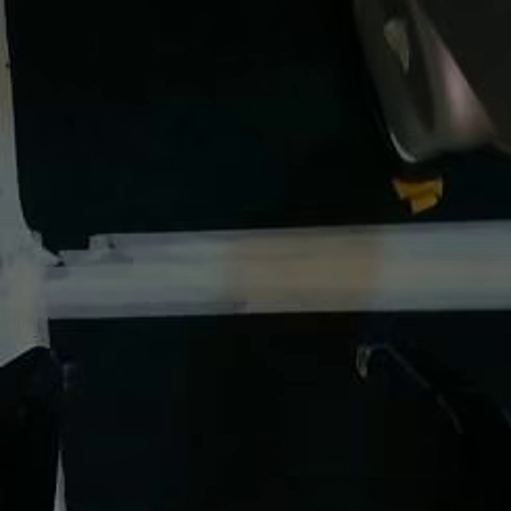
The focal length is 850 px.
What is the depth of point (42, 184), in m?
0.669
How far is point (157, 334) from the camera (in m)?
0.702
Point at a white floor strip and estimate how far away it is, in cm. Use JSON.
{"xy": [476, 265], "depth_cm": 63.8}
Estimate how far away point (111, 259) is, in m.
0.684
